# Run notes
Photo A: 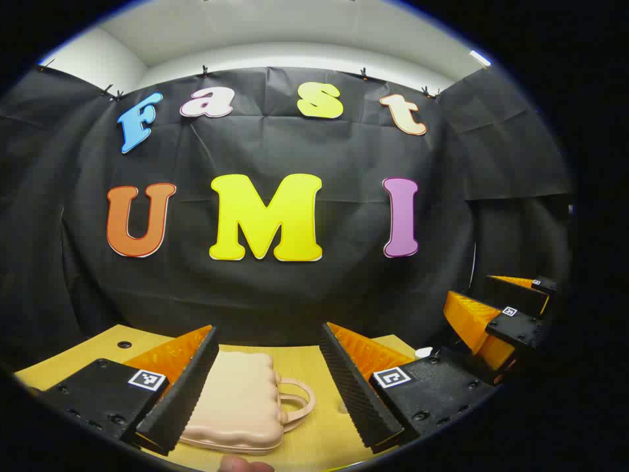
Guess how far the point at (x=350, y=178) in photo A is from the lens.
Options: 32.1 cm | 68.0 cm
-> 68.0 cm
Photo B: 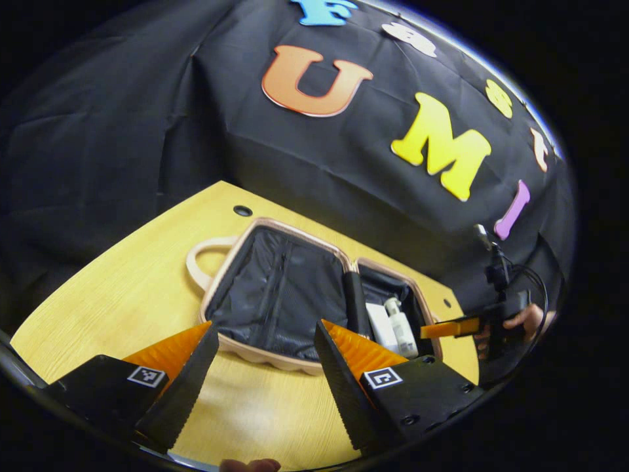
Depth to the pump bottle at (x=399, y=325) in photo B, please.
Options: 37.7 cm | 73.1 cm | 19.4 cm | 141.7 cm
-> 37.7 cm
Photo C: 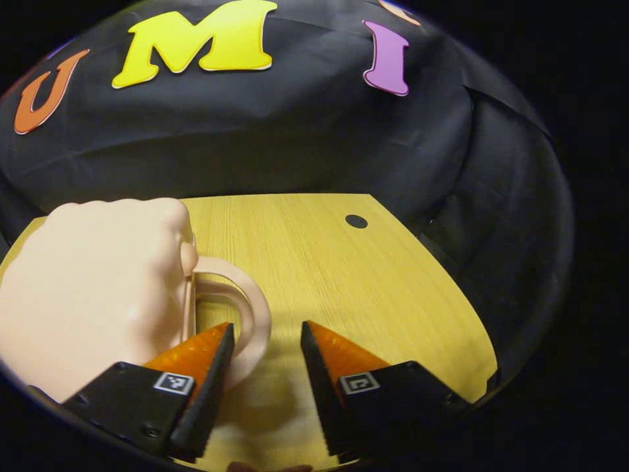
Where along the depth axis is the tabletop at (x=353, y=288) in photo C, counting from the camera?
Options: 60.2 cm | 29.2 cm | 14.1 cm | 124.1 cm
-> 29.2 cm
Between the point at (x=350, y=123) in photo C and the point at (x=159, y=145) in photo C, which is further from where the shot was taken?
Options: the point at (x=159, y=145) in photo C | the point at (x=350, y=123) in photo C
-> the point at (x=350, y=123) in photo C
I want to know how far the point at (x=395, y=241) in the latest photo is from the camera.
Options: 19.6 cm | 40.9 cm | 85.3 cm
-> 40.9 cm
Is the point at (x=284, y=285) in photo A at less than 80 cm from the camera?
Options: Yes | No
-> Yes
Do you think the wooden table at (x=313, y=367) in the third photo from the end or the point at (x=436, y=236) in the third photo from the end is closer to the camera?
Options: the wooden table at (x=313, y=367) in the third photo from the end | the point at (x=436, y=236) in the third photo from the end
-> the wooden table at (x=313, y=367) in the third photo from the end
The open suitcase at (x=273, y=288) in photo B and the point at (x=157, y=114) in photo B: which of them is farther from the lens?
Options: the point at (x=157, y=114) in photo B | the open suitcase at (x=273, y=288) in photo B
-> the point at (x=157, y=114) in photo B
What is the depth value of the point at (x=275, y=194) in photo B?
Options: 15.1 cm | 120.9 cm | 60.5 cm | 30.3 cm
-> 60.5 cm
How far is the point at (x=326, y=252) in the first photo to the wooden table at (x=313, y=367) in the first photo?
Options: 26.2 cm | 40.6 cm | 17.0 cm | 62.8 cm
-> 40.6 cm
